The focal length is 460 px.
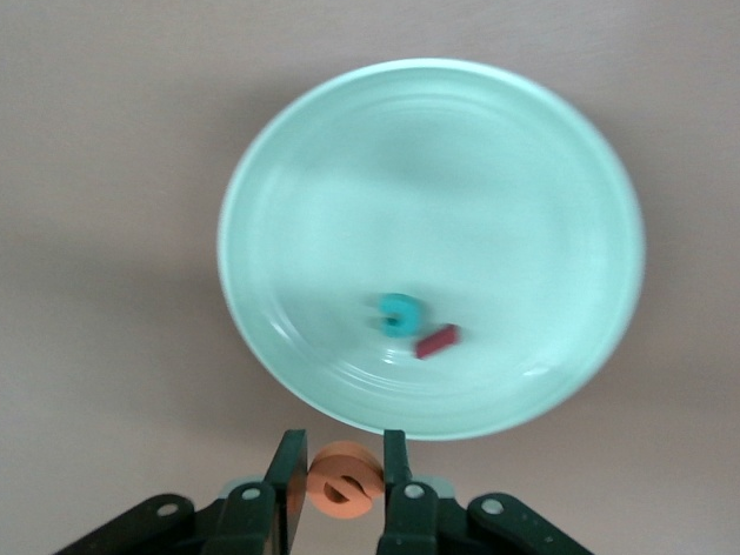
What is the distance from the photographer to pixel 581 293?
0.22 metres

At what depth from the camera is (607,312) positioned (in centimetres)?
21.7

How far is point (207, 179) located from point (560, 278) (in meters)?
0.19

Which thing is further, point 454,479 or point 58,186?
point 454,479

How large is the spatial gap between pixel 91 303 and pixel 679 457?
1.241ft

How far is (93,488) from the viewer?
35.8 centimetres

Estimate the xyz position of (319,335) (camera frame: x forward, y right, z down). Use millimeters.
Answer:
(258, -29, 33)

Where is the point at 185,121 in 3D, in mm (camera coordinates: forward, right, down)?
(225, -91, -77)

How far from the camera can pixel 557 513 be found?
1.028ft

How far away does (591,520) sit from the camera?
0.31 meters

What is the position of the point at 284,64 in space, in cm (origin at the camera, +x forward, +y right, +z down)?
(20.9, -3.9, -9.8)

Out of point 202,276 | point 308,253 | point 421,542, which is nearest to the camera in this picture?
point 421,542

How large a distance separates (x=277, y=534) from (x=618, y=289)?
0.18m

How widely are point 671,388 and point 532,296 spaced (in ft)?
0.35

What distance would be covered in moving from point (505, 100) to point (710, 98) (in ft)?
0.30

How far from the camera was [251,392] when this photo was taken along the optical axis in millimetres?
296

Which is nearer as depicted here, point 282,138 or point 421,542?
point 421,542

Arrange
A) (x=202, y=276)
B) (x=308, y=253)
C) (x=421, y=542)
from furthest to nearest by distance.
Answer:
(x=202, y=276), (x=308, y=253), (x=421, y=542)

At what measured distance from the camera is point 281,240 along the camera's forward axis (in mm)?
236

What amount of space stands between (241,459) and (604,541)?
26.6cm

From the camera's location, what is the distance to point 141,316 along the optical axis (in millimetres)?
280

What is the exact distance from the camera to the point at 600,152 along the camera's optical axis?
0.19m
